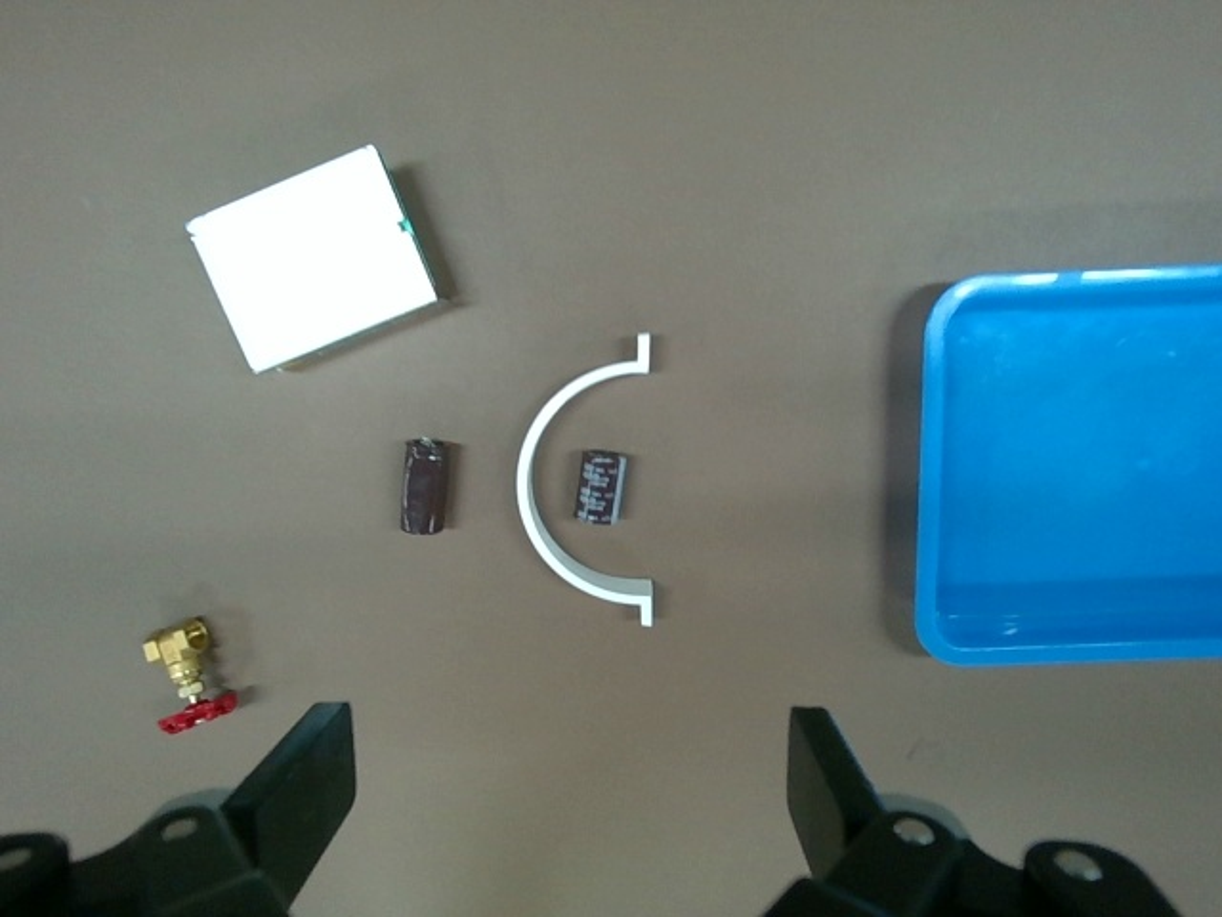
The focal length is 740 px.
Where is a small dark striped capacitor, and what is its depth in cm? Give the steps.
Location: (600, 488)
Opposite edges: (596, 524), (605, 450)
Apparent size = √((605 − 596)² + (524 − 450)²) = 75 px
Real size ≈ 5.0 cm
Depth = focal length × real size ÷ apparent size = 740 × 5.0 ÷ 75 = 49.3 cm
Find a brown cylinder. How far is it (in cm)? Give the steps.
Location: (422, 488)
Opposite edges: (422, 533), (430, 439)
Apparent size = √((430 − 422)² + (533 − 439)²) = 94 px
Real size ≈ 6.4 cm
Depth = focal length × real size ÷ apparent size = 740 × 6.4 ÷ 94 = 50.4 cm
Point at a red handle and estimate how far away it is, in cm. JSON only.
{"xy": [199, 713], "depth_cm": 53.0}
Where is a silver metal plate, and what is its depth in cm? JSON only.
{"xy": [316, 258], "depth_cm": 45.6}
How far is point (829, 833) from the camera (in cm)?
12.0
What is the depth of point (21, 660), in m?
0.549
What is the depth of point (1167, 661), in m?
0.540
